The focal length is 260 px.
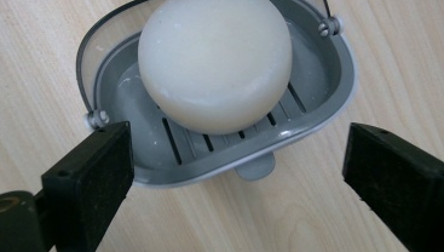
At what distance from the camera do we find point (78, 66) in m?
0.16

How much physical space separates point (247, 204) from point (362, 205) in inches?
3.31

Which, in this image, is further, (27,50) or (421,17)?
(421,17)

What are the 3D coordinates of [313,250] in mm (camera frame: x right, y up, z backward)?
(66, -89, -191)

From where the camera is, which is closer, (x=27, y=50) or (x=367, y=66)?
(x=27, y=50)

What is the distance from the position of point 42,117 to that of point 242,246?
15.7cm

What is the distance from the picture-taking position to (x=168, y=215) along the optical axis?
0.578 ft

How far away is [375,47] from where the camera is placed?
181 mm

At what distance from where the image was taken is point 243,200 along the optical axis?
0.18m

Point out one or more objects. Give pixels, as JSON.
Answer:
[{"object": "smooth round soap", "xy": [215, 59]}, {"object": "slatted grey dish", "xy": [322, 103]}]

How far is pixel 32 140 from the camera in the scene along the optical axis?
0.527 feet

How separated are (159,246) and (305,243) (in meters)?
0.10

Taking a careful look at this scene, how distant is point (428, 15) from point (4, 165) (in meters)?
0.30

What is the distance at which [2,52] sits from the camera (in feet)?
0.50

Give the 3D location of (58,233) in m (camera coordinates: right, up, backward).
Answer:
(-0.038, -0.025, -0.061)

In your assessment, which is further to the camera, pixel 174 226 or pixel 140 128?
pixel 174 226

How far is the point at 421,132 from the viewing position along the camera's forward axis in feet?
0.63

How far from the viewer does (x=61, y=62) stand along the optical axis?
158 millimetres
